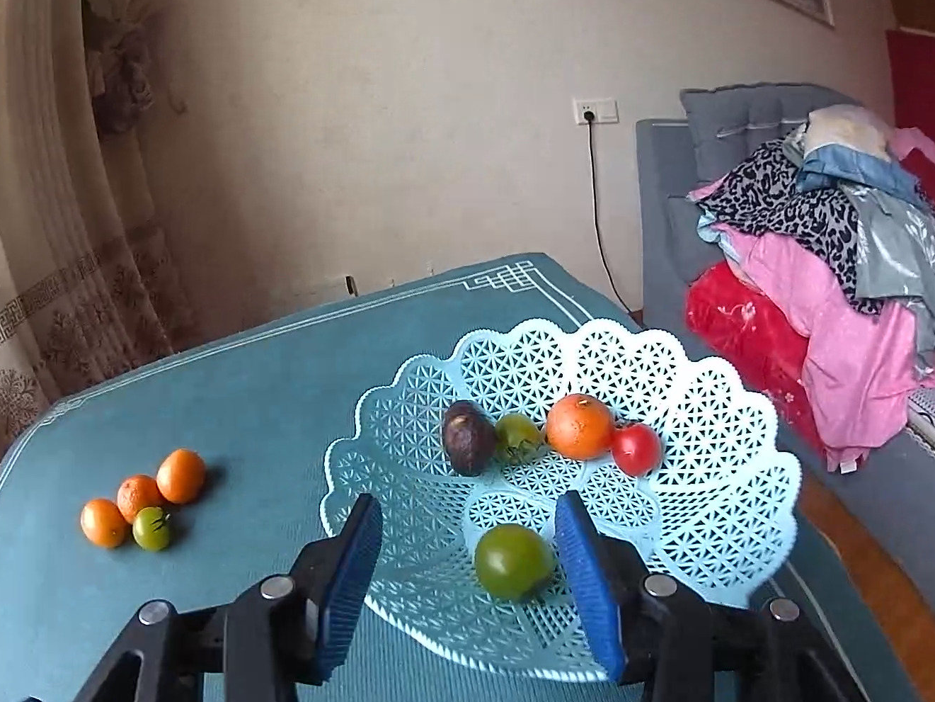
| distance between the light blue lattice basket located at (710,519) and the orange fruit located at (580,426) | 86mm |
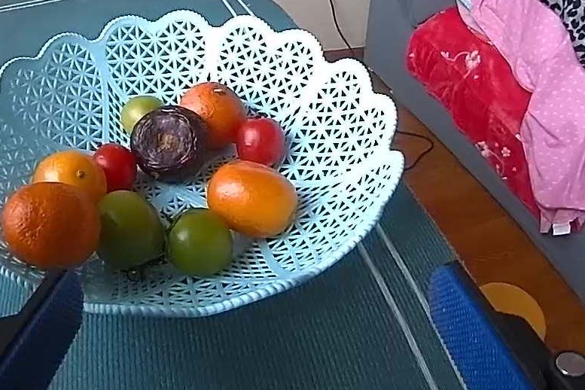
| distance between the green tomato located at (199,236) and the dark purple fruit located at (170,137) | 65mm |
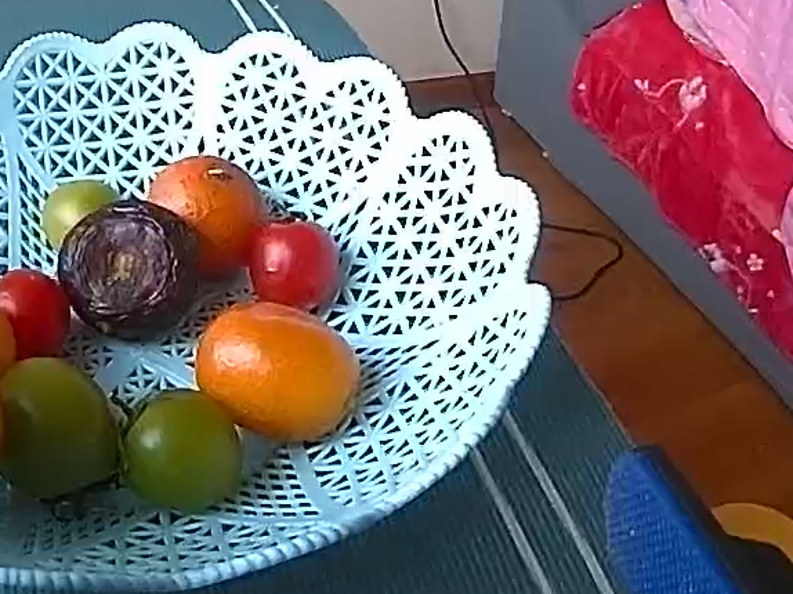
| distance between the orange fruit located at (276,366) and the green tomato located at (184,446) | 31mm |
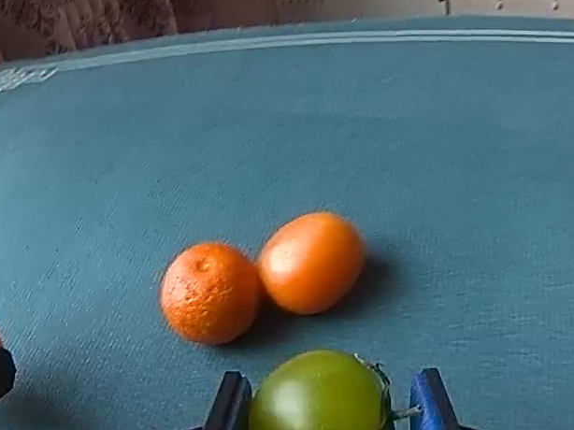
| distance between the orange fruit located at (313,258) and the green tomato located at (318,418) | 107mm |
